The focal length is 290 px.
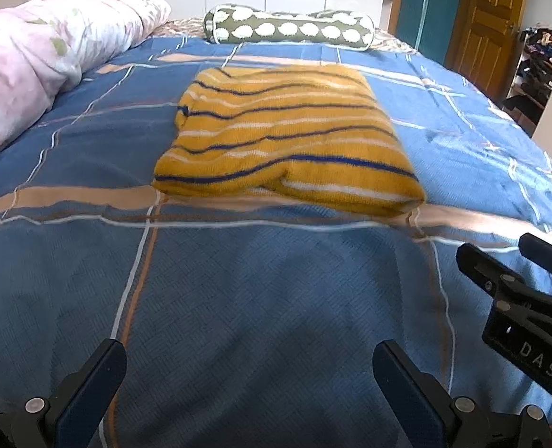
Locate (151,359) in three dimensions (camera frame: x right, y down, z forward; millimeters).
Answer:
(-66, 71, 133)

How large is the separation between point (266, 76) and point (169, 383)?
30.2 cm

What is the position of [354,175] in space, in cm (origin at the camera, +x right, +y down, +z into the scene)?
(5.5, -3.5, 19.8)

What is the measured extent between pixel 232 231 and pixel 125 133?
0.672 ft

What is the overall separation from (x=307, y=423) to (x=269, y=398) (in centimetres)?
2.4

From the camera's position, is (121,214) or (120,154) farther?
(120,154)

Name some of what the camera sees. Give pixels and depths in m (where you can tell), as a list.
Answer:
- green bolster pillow (291,27): 0.585 m
- blue checked bedcover (234,300): 0.164 m
- wooden door (485,6)

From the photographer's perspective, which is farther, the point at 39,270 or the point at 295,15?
the point at 295,15

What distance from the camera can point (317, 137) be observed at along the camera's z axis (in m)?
0.218

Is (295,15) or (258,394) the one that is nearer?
(258,394)

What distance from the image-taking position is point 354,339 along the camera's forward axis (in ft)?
0.501

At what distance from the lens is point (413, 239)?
0.206 metres

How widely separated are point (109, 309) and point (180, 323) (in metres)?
0.046

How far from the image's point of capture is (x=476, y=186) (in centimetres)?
28.0

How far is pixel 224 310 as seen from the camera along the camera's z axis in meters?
0.158

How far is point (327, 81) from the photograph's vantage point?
0.947 feet

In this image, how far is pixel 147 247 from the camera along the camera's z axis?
7.29 inches

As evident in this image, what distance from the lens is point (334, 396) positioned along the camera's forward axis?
0.432 ft
